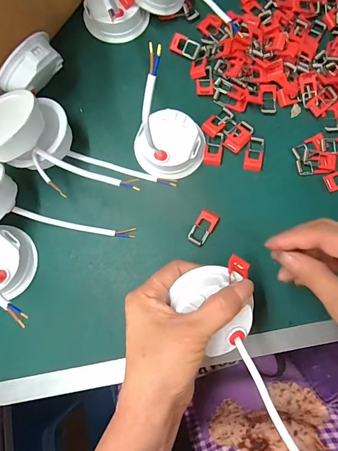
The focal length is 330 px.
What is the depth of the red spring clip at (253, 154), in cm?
34.6
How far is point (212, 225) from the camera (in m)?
0.326
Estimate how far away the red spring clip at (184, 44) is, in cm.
36.1
